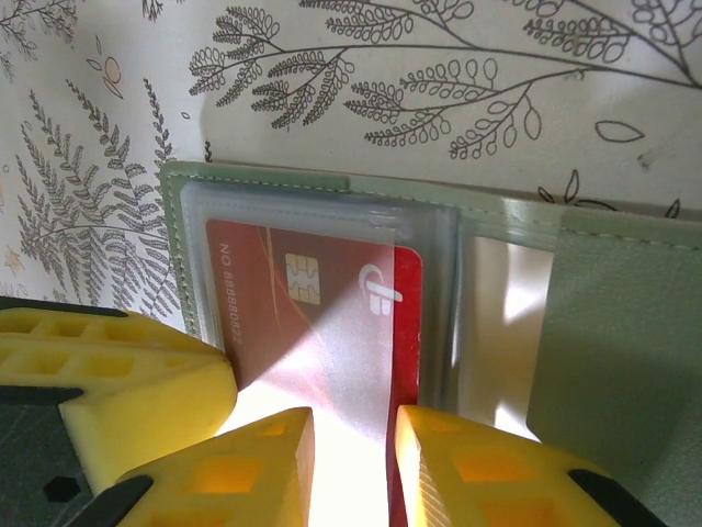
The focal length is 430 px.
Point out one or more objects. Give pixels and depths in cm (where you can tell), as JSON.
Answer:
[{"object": "floppy clear sleeve", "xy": [428, 275]}, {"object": "red credit card", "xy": [318, 318], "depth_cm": 9.3}]

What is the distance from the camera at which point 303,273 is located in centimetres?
9.1

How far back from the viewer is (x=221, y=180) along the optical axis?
11.0 centimetres

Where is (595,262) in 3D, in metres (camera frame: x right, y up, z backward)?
(0.038, 0.000, -0.067)

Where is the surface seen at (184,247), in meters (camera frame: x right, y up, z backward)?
(-0.050, 0.005, -0.126)

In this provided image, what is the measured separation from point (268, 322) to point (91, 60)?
0.102 m

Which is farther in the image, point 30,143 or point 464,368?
point 30,143

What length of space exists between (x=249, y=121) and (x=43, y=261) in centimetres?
15.8

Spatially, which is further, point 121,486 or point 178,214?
point 178,214

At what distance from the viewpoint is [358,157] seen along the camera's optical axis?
91 mm

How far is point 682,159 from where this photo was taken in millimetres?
62

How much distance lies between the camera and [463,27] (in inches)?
2.83

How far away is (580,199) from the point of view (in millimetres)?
70

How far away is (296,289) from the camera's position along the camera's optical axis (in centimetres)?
9.3

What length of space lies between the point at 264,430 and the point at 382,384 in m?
0.026

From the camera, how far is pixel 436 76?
0.252 ft

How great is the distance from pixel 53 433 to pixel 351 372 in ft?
0.191

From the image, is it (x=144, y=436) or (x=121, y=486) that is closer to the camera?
(x=121, y=486)
